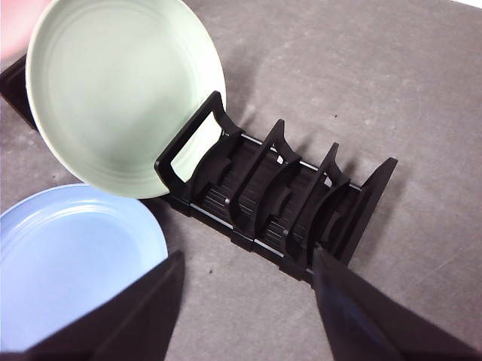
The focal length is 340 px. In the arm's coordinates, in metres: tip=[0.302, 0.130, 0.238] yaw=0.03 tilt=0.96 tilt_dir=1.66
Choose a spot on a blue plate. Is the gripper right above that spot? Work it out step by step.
Blue plate: at (77, 242)
Going straight down, the gripper lands at: (265, 348)
Error right in the image ≈ -0.189 m
Error up in the image ≈ 0.095 m
Image right, in the arm's axes = (cos(yaw), sin(yaw)) = (cos(0.03), sin(0.03)) = (1.000, 0.030)
Image up, in the arm's axes = (-sin(yaw), cos(yaw)) = (-0.030, 1.000)
Move = error right · image right + error up · image up = -0.189 · (1.000, 0.030) + 0.095 · (-0.030, 1.000) = (-0.192, 0.089) m
New position = tip + move = (0.302, 0.130) + (-0.192, 0.089) = (0.110, 0.219) m
Distance to move = √((-0.192)² + 0.089²) = 0.212 m
Lined up (within 0.02 m)? 0.212 ≥ 0.02, so no
